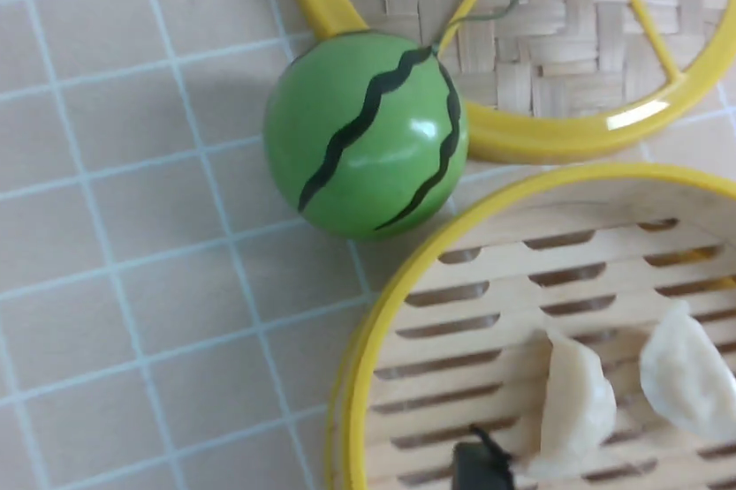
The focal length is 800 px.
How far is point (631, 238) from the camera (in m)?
0.313
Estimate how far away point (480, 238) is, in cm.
30.4
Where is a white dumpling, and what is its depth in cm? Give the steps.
Pixel: (694, 393)
Opposite edges: (653, 331), (725, 439)
Span in pixels = √((725 - 653)² + (439 - 331)²) = 130 px
Actual span ≈ 4.8 cm
Depth = focal length · actual span / span in pixels = 800 · 4.8 / 130 = 29.5 cm
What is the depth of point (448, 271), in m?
0.301
